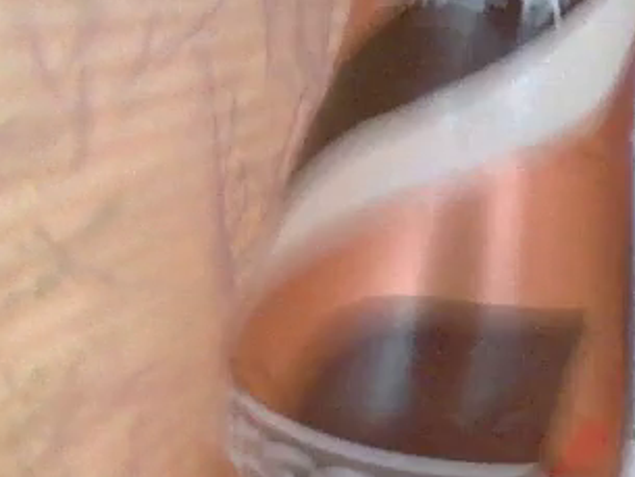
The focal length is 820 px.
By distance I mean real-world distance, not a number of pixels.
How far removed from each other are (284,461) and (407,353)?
0.02m

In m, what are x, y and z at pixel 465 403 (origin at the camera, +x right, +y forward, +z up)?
(0.016, 0.087, -0.018)

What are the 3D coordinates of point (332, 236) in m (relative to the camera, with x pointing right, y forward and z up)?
(0.002, 0.090, 0.000)

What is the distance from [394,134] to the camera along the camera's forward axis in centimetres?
8.6

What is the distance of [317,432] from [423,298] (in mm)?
20

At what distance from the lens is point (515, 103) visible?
83mm

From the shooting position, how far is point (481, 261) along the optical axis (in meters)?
0.09

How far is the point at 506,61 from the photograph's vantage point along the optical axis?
82mm

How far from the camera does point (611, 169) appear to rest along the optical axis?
0.09 m

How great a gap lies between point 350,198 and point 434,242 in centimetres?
1.0

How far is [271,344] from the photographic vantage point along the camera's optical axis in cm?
9.5

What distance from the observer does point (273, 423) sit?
3.71 inches

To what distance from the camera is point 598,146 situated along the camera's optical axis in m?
0.09

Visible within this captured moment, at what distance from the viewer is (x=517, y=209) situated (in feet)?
0.28

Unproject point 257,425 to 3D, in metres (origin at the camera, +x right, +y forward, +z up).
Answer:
(-0.007, 0.096, -0.022)
